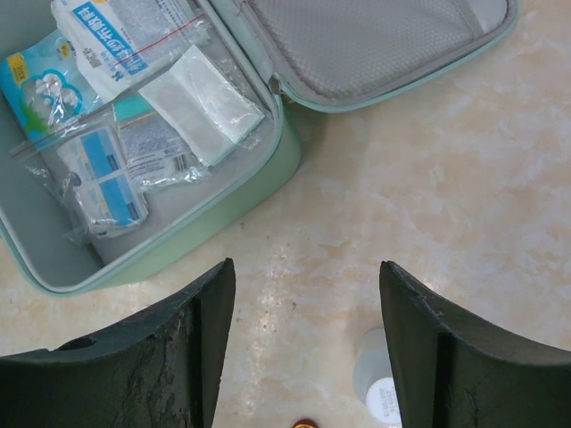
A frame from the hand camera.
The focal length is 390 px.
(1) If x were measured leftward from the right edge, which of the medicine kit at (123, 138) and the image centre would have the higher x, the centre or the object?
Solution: the object
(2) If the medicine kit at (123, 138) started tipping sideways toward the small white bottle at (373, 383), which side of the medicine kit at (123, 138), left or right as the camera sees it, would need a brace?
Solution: right
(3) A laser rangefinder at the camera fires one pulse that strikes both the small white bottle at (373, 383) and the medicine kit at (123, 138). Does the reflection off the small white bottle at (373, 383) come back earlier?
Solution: yes
